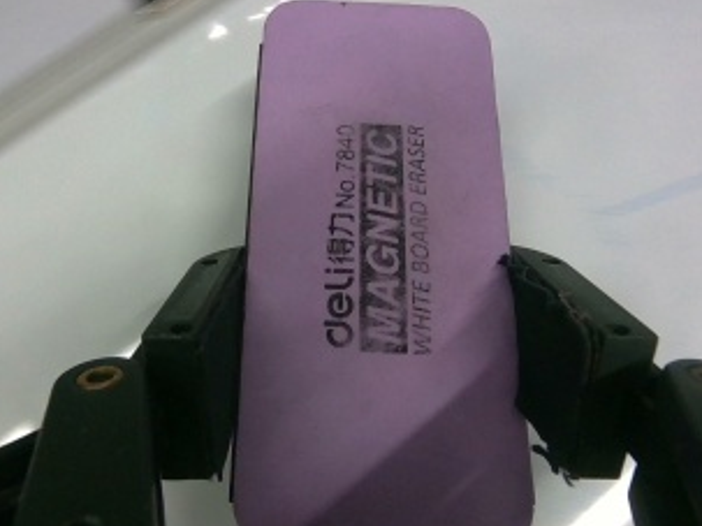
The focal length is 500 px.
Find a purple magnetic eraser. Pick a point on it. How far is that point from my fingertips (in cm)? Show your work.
Where the fingertips would meet: at (372, 297), depth ≈ 11.2 cm
Purple magnetic eraser: at (383, 448), depth ≈ 7.6 cm
Forward = object depth - fingertip depth = 7.6 - 11.2 = -3.6 cm
Right of the fingertips ≈ -0.2 cm
Down from the fingertips ≈ 2.1 cm
Total distance = sqrt(forward^2 + right^2 + down^2) = sqrt((-3.6)^2 + (-0.2)^2 + 2.1^2) = 4.2 cm
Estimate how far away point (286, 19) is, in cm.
9.7
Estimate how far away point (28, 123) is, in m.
0.142
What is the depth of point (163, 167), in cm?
13.5
